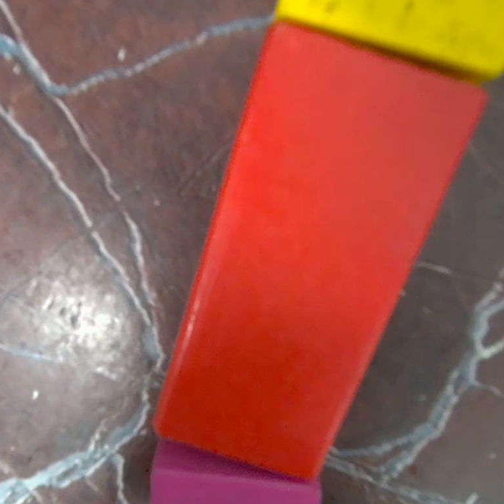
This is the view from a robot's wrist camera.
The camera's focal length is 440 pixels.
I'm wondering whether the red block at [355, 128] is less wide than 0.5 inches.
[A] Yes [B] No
[B]
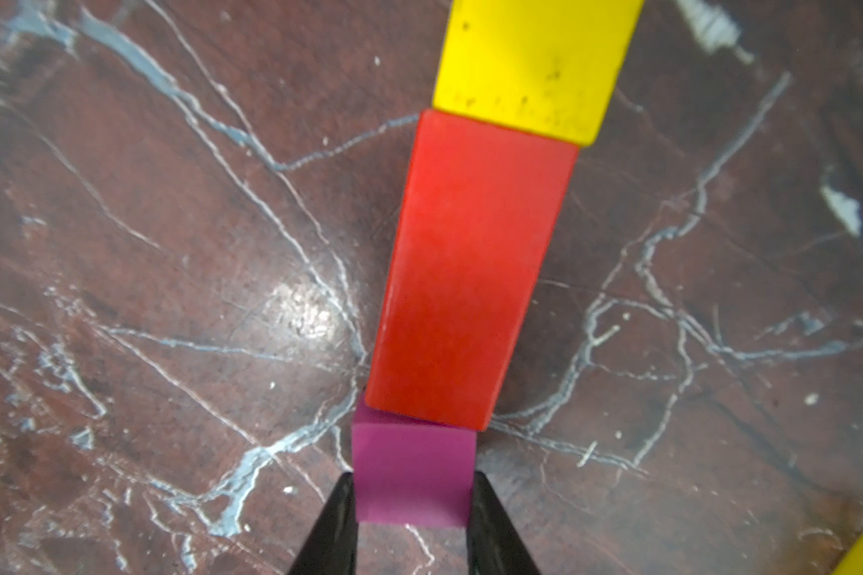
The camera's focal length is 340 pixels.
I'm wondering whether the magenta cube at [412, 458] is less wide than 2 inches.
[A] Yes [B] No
[A]
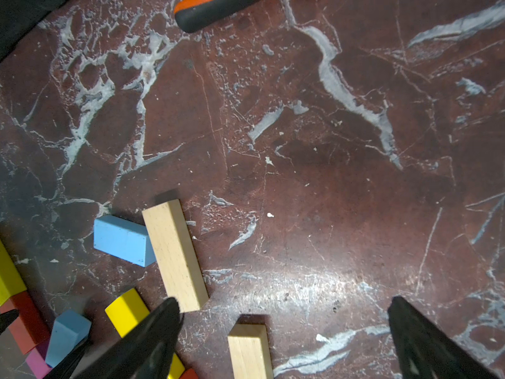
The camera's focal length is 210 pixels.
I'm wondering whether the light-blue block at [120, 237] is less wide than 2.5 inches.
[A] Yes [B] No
[A]
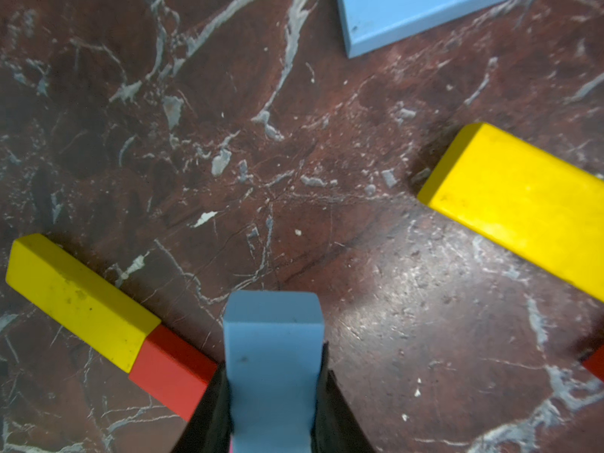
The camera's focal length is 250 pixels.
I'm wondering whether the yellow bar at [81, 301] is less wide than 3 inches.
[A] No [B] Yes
[B]
